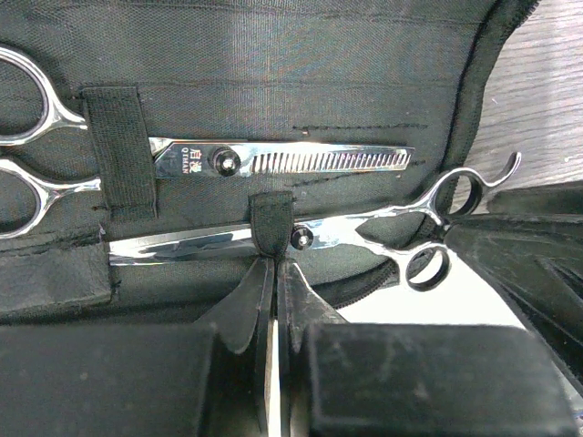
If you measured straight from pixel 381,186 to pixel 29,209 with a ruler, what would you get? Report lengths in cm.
12.1 cm.
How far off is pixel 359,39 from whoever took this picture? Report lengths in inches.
5.2 in.
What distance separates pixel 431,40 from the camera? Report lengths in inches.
5.5 in.
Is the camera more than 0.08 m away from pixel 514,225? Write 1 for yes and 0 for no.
1
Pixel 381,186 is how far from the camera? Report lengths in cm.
15.4 cm.
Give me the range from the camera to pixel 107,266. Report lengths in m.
0.127 m.
